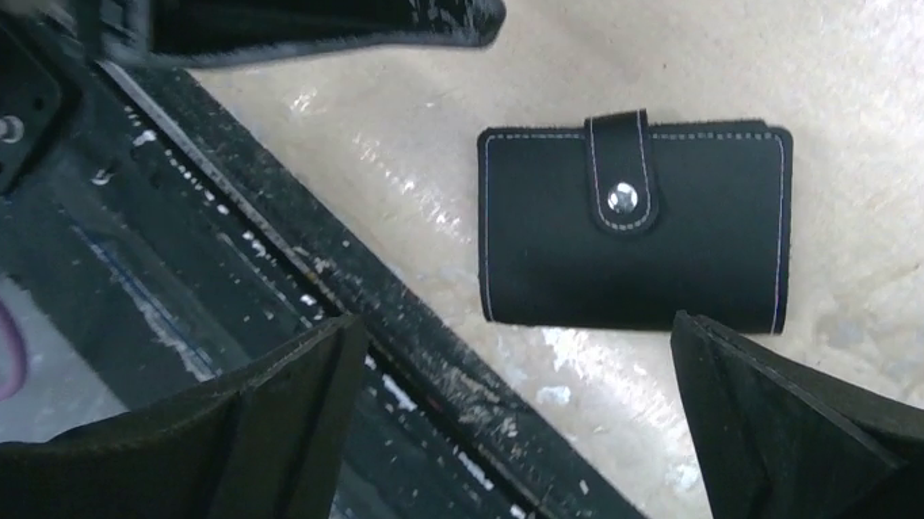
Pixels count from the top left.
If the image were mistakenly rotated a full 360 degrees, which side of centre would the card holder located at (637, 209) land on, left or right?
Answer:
Right
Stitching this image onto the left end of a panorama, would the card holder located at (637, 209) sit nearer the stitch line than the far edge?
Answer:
Yes
